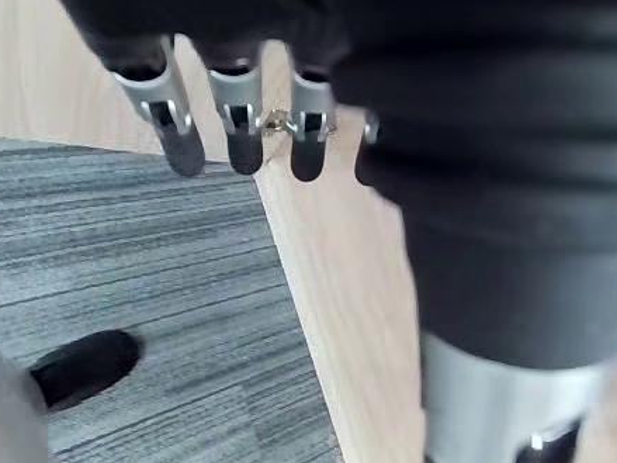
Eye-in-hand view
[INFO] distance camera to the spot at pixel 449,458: 55 millimeters
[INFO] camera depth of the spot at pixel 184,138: 157 millimeters
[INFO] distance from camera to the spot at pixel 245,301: 608 millimeters
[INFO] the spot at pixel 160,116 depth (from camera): 143 millimeters
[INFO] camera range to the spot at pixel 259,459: 550 millimeters
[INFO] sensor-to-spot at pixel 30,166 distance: 537 millimeters
